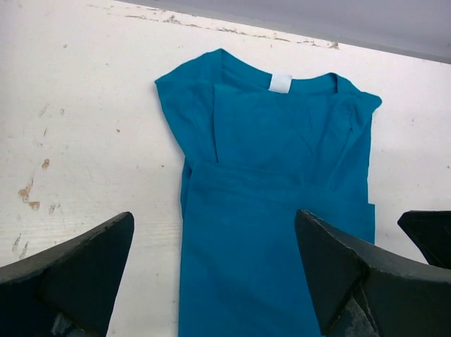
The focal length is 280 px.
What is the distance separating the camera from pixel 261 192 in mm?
289

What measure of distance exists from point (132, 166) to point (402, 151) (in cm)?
34.8

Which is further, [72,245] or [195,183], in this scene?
[195,183]

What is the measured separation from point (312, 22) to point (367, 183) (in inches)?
9.32

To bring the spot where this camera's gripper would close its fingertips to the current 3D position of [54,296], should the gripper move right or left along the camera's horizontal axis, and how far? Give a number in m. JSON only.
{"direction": "left", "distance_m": 0.043}

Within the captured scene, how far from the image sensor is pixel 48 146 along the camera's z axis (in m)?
0.254

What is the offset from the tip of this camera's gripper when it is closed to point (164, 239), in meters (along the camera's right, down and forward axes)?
(-0.054, 0.040, 0.111)

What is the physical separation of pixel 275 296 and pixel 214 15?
0.342 m

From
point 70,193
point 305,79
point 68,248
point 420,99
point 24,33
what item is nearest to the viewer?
point 68,248

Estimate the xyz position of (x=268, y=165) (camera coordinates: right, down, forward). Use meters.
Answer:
(0.043, -0.006, 0.304)

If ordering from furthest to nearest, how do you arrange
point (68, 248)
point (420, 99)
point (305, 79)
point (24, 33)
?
point (420, 99)
point (305, 79)
point (24, 33)
point (68, 248)

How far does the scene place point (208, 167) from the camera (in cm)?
28.0

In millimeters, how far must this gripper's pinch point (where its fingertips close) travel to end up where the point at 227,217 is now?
127

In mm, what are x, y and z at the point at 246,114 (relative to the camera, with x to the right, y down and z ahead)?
(18, -64, 313)

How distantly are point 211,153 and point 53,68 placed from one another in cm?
18.2

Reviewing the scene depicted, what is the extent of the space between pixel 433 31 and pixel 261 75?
300 millimetres

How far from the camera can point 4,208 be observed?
231mm

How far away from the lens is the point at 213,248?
26.4 cm

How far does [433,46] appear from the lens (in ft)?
1.461

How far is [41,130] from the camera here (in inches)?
10.10

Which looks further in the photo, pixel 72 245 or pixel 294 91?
pixel 294 91

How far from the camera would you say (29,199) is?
23.8 centimetres

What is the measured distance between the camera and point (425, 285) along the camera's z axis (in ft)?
0.177

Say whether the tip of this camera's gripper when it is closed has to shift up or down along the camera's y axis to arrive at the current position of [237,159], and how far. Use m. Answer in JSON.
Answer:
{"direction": "up", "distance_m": 0.036}

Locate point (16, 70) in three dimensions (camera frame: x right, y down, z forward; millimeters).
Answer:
(-209, -98, 265)

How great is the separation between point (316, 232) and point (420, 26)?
1.477 feet
